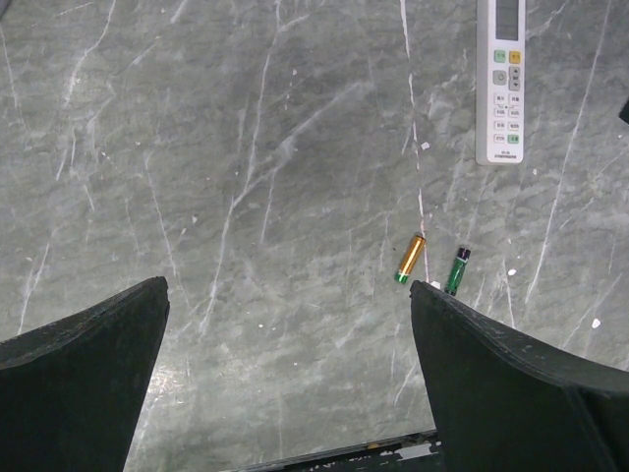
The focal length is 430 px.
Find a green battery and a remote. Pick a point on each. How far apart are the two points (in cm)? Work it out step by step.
Green battery: at (463, 255), depth ≈ 37.2 cm
Remote: at (494, 130), depth ≈ 35.8 cm
Difference in the image plane ≈ 10.9 cm
Depth difference = 37.2 - 35.8 = 1.4 cm
Total distance = √(difference in the image plane² + depth difference²) = √(10.9² + 1.4²) = 11.0 cm
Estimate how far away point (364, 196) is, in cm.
36.1
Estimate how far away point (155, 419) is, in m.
0.339
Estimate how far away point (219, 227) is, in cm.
34.1
